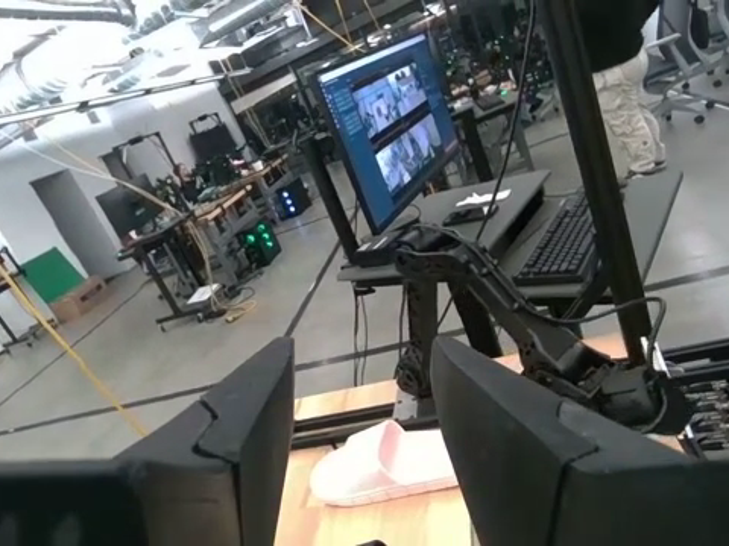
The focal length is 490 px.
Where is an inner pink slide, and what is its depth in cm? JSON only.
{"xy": [391, 463], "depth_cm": 63.7}
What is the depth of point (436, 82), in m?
1.554
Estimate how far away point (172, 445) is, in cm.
6.2
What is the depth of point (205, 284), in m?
4.823
